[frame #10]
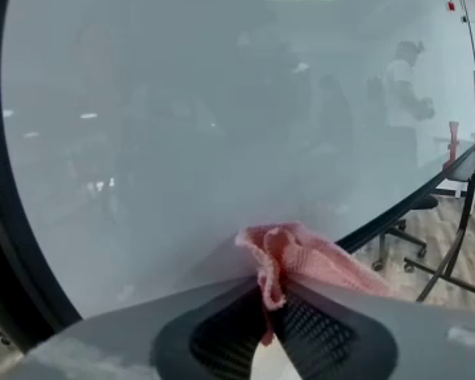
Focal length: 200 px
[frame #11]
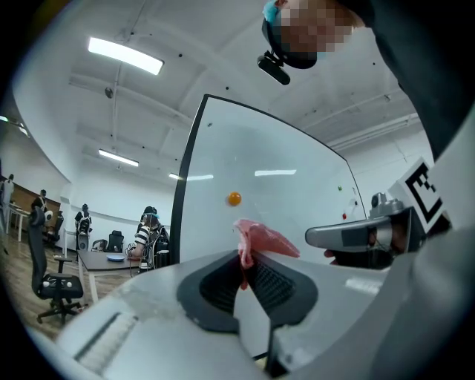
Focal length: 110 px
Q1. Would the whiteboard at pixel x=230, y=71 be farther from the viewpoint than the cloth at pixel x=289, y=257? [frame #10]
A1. No

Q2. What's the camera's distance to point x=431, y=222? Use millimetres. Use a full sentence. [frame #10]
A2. The camera depth at point x=431, y=222 is 1309 mm.

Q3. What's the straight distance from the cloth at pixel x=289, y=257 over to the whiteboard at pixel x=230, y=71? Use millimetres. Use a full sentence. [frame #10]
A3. The estimated distance from the whiteboard at pixel x=230, y=71 to the cloth at pixel x=289, y=257 is 102 mm.

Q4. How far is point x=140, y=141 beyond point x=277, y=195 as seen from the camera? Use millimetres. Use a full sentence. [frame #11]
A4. The front-to-back separation from point x=277, y=195 back to point x=140, y=141 is 1878 mm.

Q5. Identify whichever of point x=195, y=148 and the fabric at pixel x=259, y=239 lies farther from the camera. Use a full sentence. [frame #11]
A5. Depth comparison of point x=195, y=148 and the fabric at pixel x=259, y=239: the farther is point x=195, y=148.

